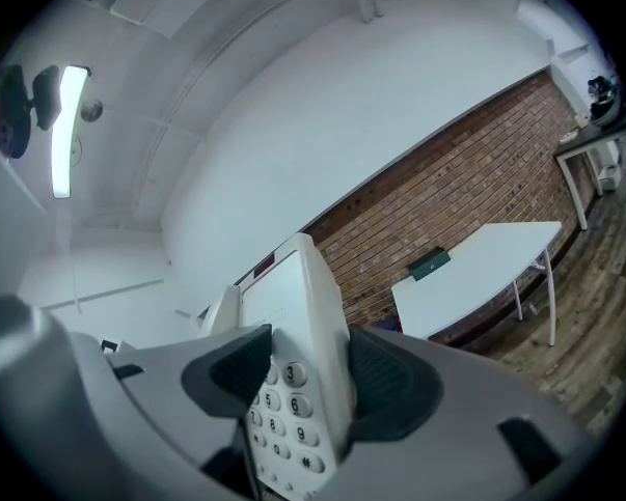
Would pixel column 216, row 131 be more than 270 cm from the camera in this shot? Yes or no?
No.
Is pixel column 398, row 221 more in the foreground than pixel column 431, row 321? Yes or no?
No.
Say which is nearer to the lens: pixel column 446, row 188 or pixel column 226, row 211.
pixel column 446, row 188
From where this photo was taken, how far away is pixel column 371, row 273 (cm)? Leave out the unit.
108.5
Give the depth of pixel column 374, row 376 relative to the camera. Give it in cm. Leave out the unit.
6.2
